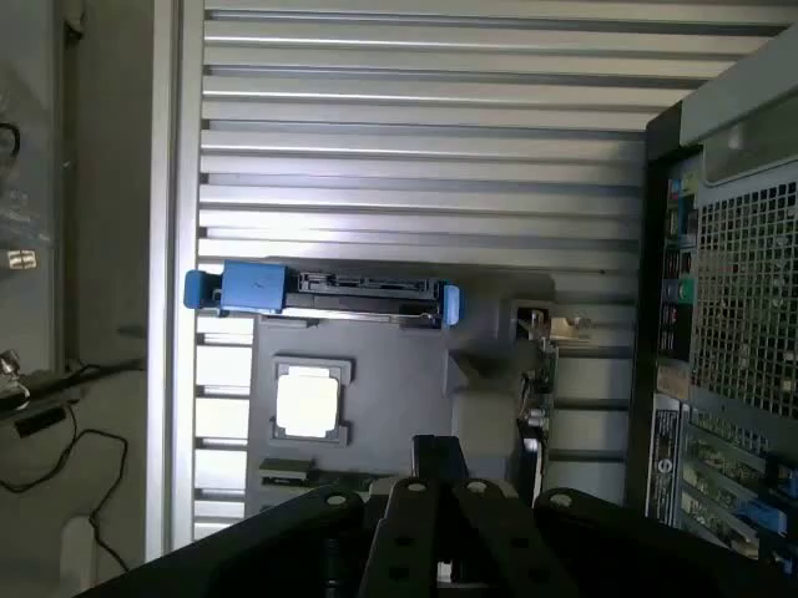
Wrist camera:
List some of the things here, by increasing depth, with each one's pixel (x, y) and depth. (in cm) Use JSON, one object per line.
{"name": "blue and black bracket", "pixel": [247, 287], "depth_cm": 20.4}
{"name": "black cable", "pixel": [20, 488], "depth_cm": 122.5}

